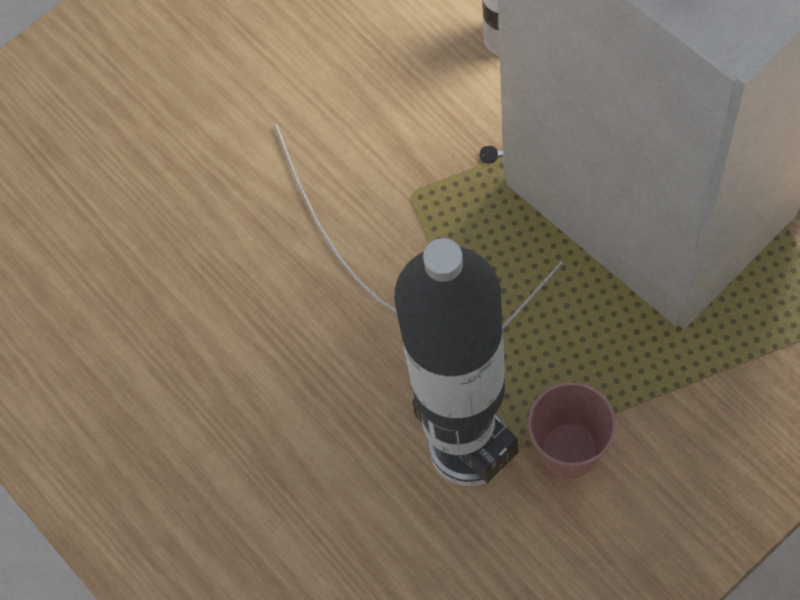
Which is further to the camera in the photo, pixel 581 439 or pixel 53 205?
pixel 53 205

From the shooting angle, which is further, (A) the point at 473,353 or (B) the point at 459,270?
(A) the point at 473,353

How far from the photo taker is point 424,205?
1.811m

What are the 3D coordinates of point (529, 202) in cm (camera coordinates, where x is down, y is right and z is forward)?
(-11.0, 14.7, 179.9)

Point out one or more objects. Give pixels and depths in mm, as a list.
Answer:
- key (489, 154): 1826 mm

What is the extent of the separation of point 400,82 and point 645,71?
57.4 cm

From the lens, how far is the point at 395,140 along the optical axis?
6.065 feet

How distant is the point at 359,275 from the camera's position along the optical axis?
178.7 cm

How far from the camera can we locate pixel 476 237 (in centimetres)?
179.1

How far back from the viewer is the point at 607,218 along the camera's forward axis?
1.655m

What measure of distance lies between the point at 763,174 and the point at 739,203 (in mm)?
35

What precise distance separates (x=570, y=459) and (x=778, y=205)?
34.4 centimetres

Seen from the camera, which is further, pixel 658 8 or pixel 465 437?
pixel 465 437

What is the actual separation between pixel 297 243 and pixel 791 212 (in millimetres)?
550

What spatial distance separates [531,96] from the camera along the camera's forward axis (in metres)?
1.572

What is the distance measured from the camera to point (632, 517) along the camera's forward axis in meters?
1.660

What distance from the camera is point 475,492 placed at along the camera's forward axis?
1682mm

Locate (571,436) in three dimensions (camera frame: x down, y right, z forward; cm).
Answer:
(14.5, 18.2, 169.1)
